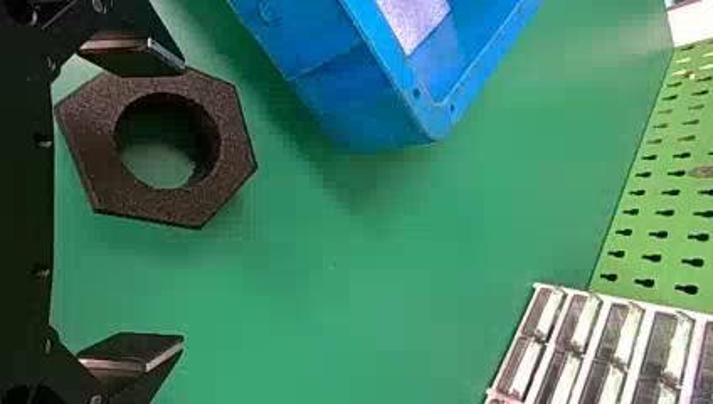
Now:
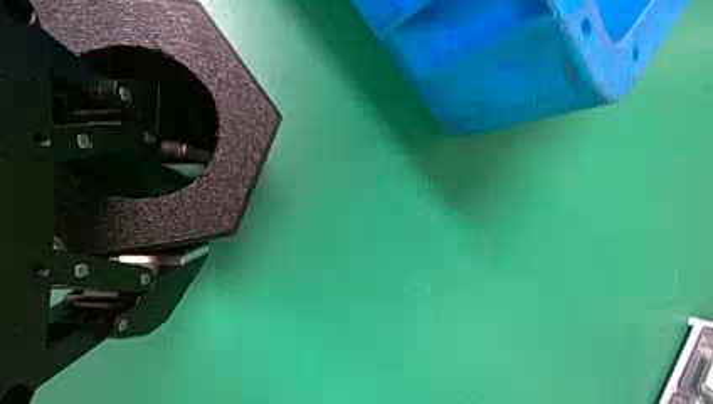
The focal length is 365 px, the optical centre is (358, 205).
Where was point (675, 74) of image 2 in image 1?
[501, 105]
